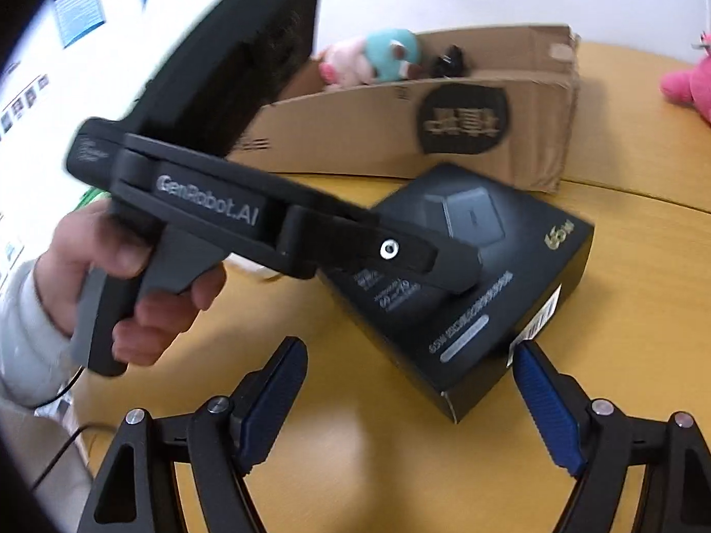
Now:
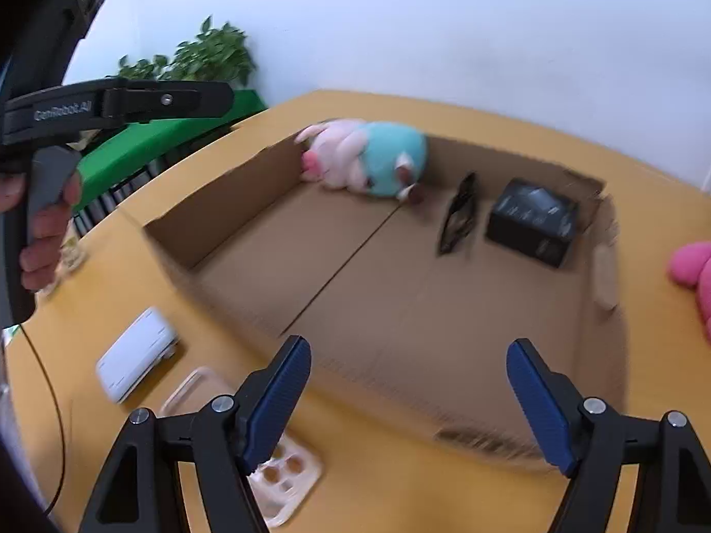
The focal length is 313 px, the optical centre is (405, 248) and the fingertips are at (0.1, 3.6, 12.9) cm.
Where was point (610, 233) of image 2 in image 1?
[573, 44]
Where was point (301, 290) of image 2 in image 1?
[324, 156]
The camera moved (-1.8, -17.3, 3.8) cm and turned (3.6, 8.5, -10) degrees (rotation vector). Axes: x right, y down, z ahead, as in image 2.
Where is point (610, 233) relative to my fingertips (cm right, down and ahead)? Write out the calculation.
Same point in image 1: (573, 44)
Lens distortion: too large to triangulate
Estimated depth ≈ 27.0 cm
Right of the camera ≈ 21.0 cm
Down from the camera ≈ -1.5 cm
Offset = (right, down, depth) − fingertips = (21.0, -1.5, 27.0) − (0.1, 3.6, 12.9) = (20.9, -5.1, 14.1) cm
Would the fingertips close on that exact spot? no
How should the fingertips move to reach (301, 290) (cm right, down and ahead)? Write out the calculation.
Same point in image 1: (324, 156)
Lens distortion: too large to triangulate
Estimated depth ≈ 29.8 cm
Right of the camera ≈ -10.4 cm
Down from the camera ≈ 4.2 cm
Offset = (right, down, depth) − fingertips = (-10.4, 4.2, 29.8) − (0.1, 3.6, 12.9) = (-10.5, 0.6, 16.9) cm
Would the fingertips close on that exact spot? no
